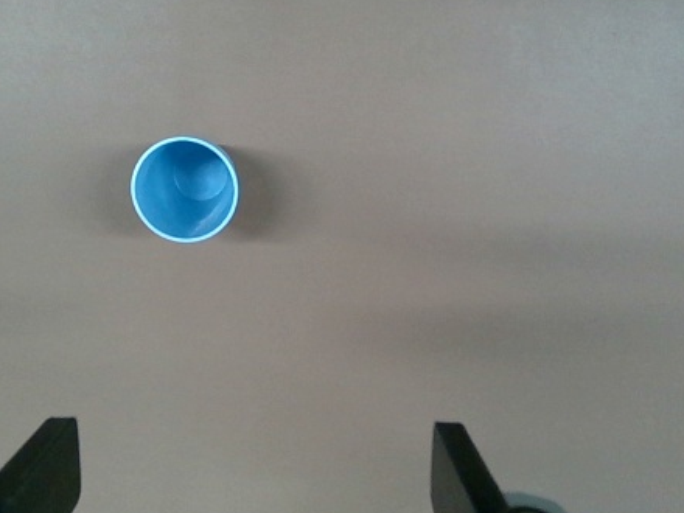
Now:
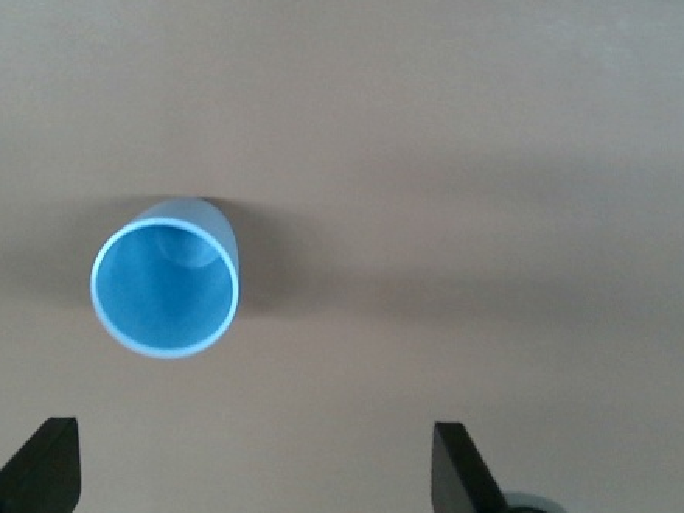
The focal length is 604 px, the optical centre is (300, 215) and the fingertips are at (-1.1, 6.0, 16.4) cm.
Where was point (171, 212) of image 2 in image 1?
[191, 136]
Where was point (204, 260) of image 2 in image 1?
[210, 194]
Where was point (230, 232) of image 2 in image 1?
[233, 163]
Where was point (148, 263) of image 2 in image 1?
[167, 188]
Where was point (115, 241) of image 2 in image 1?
[148, 155]
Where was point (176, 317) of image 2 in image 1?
[189, 223]
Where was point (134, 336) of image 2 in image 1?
[159, 227]
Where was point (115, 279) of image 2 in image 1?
[147, 185]
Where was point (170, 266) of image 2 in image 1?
[182, 197]
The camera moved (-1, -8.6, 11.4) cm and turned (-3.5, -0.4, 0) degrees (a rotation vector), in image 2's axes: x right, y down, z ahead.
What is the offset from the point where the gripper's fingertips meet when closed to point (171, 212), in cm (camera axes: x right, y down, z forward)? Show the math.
Match in image 1: (191, 136)
Lens distortion: small
Corrected for the turn = (191, 136) rotated by (3.5, 0.4, 0) degrees = (194, 98)
Parallax in y = 98 - 212 = -114 px
Pixels from centre = 98 - 215 = -117 px
Depth = (focal length * move down - pixels from centre * move ahead) / parallax = (604 * (-8.6) - (-117) * 11.4) / (-114) = (-5194.4 - (-1333.8)) / (-114) = -3860.6 / (-114) = 33.9 cm
Right of the camera = (x - centre x) * depth / focal length = (171 - 300) * 33.9 / 604 = -7.2 cm
Down from the camera = (y - centre y) * depth / focal length = (212 - 215) * 33.9 / 604 = -0.2 cm
From the fingertips = (right, down, depth) - fingertips = (-7.2, -0.2, 33.9) - (-1.1, 6.0, 16.4) = (-6.1, -6.2, 17.5) cm
Between the fingers? no
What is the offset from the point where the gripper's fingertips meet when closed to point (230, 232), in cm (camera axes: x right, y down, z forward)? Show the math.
Match in image 1: (233, 163)
Lens distortion: small
Corrected for the turn = (233, 163) rotated by (3.5, 0.4, 0) degrees = (237, 126)
Parallax in y = 126 - 232 = -106 px
Pixels from centre = 126 - 215 = -89 px
Depth = (focal length * move down - pixels from centre * move ahead) / parallax = (604 * (-8.6) - (-89) * 11.4) / (-106) = (-5194.4 - (-1014.6)) / (-106) = -4179.8 / (-106) = 39.4 cm
Right of the camera = (x - centre x) * depth / focal length = (230 - 300) * 39.4 / 604 = -4.6 cm
Down from the camera = (y - centre y) * depth / focal length = (232 - 215) * 39.4 / 604 = 1.1 cm
From the fingertips = (right, down, depth) - fingertips = (-4.6, 1.1, 39.4) - (-1.1, 6.0, 16.4) = (-3.5, -4.9, 23.0) cm
Between the fingers? no
